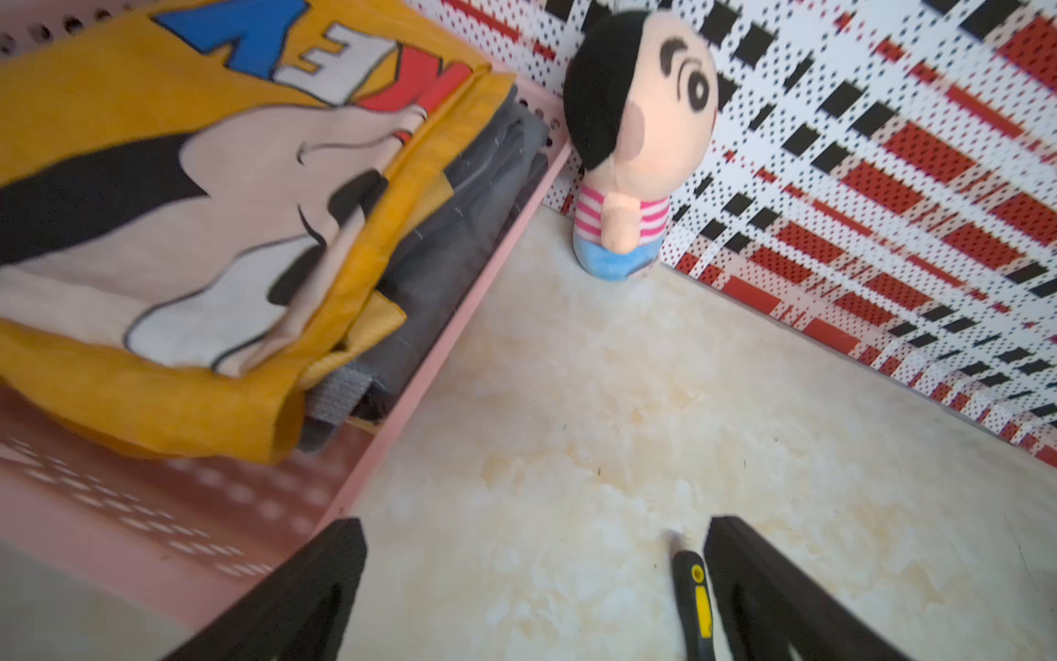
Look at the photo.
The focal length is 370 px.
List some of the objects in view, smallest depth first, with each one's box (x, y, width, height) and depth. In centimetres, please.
yellow folded shirt: [0, 0, 513, 463]; 17.2 cm
dark gray folded cloth: [298, 91, 250, 361]; 19.5 cm
cartoon boy plush toy: [564, 12, 154, 269]; 20.7 cm
yellow and black screwdriver: [671, 548, 44, 113]; 21.0 cm

